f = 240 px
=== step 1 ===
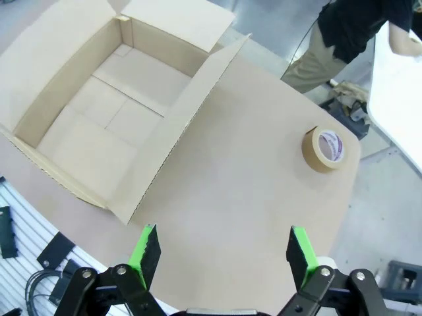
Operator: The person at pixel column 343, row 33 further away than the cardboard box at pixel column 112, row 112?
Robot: yep
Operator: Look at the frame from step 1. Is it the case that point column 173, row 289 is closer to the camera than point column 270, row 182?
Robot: yep
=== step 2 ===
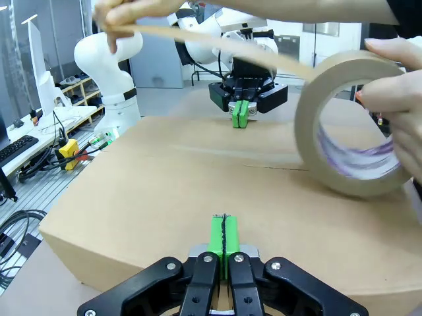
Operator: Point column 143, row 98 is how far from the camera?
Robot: roughly 359.3 cm
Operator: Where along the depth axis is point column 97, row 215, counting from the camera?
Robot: roughly 18.9 cm
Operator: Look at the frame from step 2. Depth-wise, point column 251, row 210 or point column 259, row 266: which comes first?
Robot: point column 259, row 266
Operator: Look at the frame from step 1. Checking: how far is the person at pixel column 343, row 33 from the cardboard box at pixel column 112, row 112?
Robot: roughly 91.6 cm
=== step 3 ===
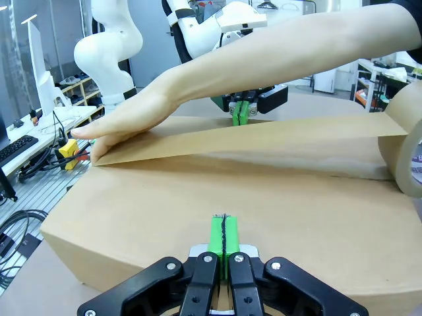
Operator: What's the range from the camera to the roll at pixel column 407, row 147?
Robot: roughly 15.7 cm
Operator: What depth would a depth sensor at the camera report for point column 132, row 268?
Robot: roughly 15.4 cm
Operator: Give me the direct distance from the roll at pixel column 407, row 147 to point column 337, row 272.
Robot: roughly 12.7 cm
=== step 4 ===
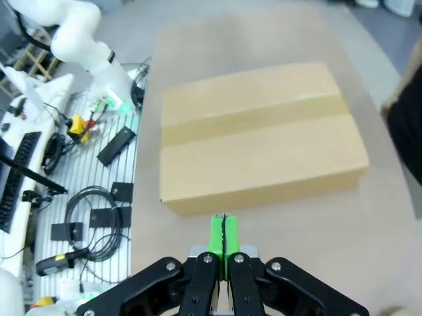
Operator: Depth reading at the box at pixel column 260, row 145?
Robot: roughly 38.0 cm
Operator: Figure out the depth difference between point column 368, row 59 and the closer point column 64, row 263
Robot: roughly 102.9 cm
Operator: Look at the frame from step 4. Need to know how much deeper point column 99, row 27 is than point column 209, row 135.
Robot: roughly 247.3 cm
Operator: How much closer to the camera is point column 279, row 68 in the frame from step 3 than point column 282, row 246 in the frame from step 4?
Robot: 15.9 cm
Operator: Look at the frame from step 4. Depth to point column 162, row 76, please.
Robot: roughly 66.4 cm
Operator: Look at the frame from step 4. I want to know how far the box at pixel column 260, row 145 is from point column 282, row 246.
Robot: roughly 18.9 cm
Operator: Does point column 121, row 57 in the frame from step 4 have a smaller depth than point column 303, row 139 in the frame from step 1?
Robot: nope
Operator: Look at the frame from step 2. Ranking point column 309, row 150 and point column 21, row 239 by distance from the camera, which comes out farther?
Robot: point column 21, row 239
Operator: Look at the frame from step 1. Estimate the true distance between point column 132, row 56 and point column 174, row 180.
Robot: roughly 33.2 cm
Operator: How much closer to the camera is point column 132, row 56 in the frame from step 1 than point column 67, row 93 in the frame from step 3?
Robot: 211.7 cm
